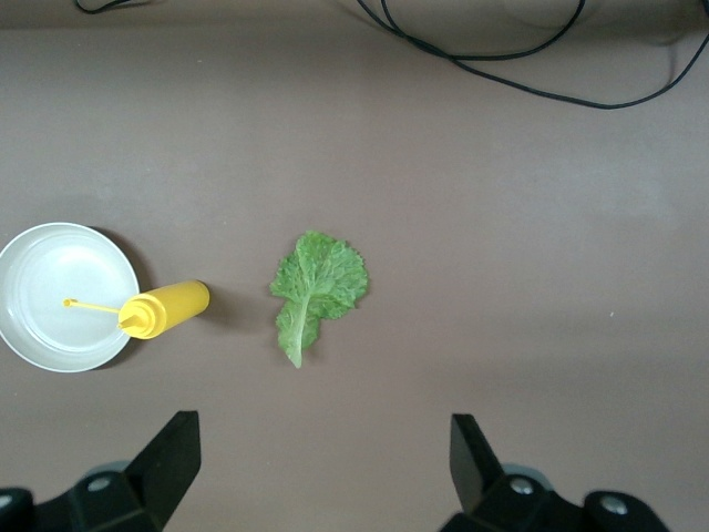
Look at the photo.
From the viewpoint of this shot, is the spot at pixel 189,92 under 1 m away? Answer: Yes
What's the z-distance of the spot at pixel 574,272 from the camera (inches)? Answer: 22.5
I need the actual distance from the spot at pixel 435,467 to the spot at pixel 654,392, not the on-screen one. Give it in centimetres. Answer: 31.5
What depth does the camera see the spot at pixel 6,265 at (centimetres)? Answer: 55.8
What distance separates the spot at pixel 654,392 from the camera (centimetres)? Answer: 58.1
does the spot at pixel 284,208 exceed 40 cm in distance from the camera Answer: Yes
